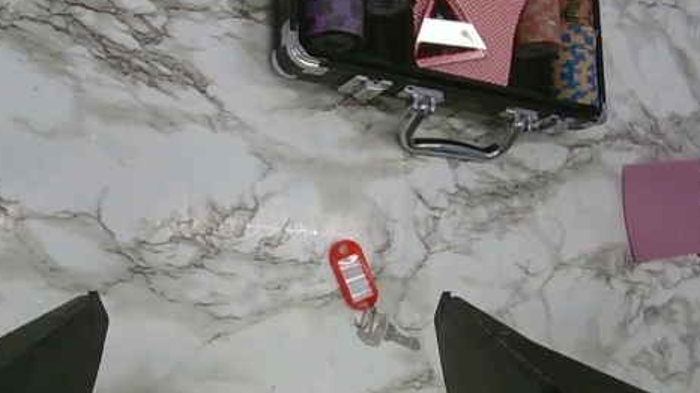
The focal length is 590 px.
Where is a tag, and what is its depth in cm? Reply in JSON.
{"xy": [347, 260], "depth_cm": 38.9}
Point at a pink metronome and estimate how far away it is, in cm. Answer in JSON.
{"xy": [688, 206], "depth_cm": 50.3}
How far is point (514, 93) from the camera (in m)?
0.428
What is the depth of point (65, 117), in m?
0.315
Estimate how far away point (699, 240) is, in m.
0.501
